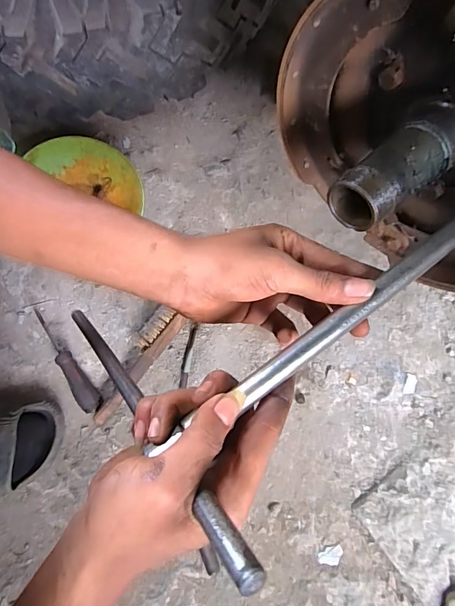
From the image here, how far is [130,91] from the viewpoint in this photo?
56.4cm

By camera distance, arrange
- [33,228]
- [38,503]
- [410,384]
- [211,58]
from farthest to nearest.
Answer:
[410,384], [211,58], [38,503], [33,228]

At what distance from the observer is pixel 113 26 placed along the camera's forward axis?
1.618 ft

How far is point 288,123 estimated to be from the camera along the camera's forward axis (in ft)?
1.232

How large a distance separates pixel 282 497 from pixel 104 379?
0.320 metres

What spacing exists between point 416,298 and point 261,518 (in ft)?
1.412

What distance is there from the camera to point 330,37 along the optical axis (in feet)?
0.980

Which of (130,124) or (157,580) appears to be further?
(130,124)

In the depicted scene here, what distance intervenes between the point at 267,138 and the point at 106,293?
40.4 cm

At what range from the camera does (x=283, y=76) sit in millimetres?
329

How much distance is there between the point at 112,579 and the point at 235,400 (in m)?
0.112

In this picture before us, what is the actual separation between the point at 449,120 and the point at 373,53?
0.253 ft

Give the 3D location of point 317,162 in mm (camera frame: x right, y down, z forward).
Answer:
(81, -140, 399)

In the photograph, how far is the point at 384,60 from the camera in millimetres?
313

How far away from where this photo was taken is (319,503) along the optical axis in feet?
2.068

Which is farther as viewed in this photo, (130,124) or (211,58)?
(130,124)

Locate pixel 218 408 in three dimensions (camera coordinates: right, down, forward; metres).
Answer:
(-0.010, 0.058, 0.226)

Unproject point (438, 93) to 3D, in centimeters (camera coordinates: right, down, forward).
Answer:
(14.2, -14.9, 29.7)

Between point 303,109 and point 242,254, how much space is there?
190 mm

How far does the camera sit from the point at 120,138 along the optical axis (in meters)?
0.675

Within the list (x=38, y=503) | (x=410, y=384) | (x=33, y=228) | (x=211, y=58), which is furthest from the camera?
(x=410, y=384)

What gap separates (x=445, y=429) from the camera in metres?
0.673

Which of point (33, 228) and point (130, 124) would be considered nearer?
point (33, 228)
